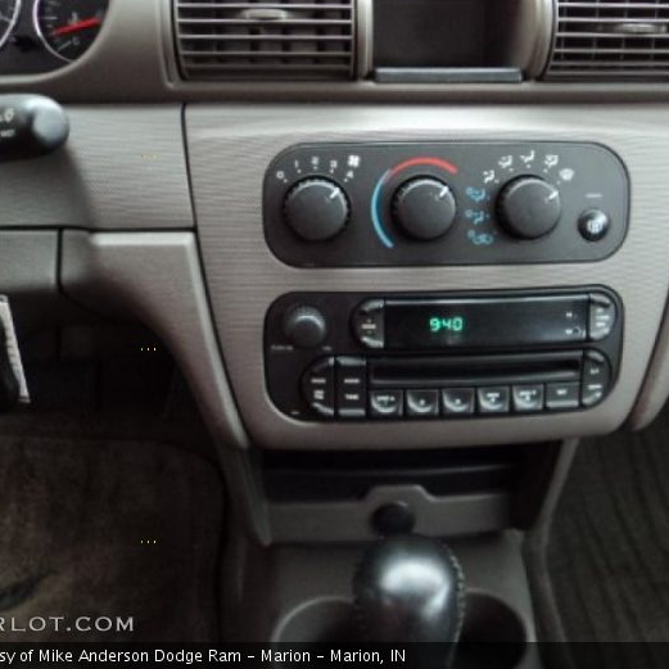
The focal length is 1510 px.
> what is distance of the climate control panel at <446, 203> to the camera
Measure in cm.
81.4 centimeters.
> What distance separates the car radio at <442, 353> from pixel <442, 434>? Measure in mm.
55 millimeters.
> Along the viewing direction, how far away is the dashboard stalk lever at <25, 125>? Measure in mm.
763 millimeters.
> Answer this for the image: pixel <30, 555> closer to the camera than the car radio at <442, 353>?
Nope.
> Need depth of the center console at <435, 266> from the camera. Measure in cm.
83.5 centimeters.
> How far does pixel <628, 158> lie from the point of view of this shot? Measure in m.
0.847 meters.
